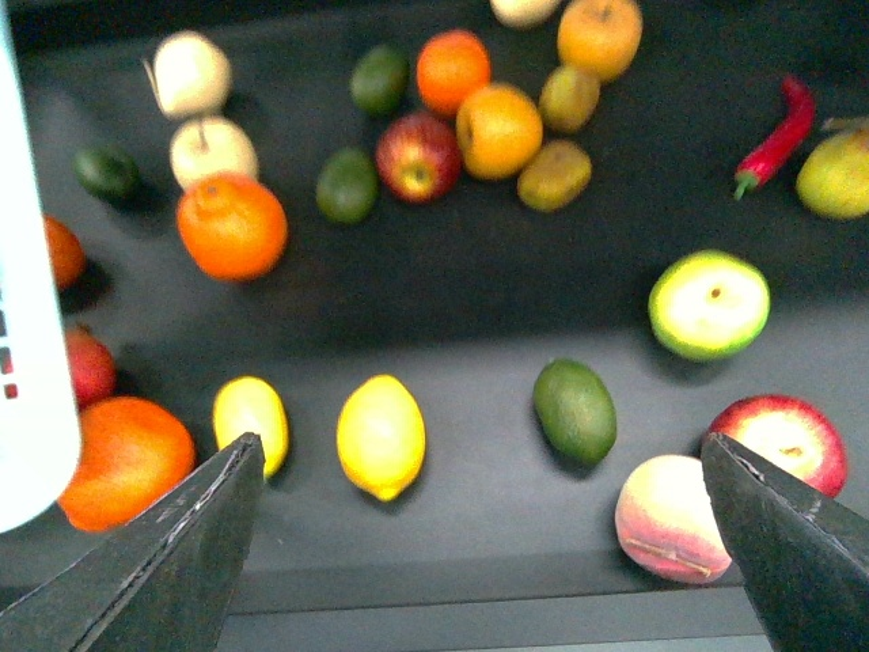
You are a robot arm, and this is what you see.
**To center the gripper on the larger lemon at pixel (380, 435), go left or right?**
I'd say left.

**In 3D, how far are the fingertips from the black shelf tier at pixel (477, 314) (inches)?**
approx 15.3in

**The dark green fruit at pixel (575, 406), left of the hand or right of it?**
Going by the photo, right.

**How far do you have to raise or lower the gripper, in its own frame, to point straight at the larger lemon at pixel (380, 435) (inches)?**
The gripper's vertical error to the larger lemon at pixel (380, 435), expressed in its own frame, is 7.4in down.

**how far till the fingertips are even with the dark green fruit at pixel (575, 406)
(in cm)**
The dark green fruit at pixel (575, 406) is 23.9cm ahead.

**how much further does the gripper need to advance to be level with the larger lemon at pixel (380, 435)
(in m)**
About 0.222m along the axis.

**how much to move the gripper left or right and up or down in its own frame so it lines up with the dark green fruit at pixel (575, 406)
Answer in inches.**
To line the gripper up with the dark green fruit at pixel (575, 406) in its own frame, it should move 3.7in to the right and 6.9in down.

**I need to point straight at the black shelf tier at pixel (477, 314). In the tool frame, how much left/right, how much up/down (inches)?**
Aligning the claw with the black shelf tier at pixel (477, 314) in the gripper frame takes 1.1in to the right and 6.3in down.

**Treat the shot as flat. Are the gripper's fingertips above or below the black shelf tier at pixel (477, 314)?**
In the shot, the gripper's fingertips are below the black shelf tier at pixel (477, 314).

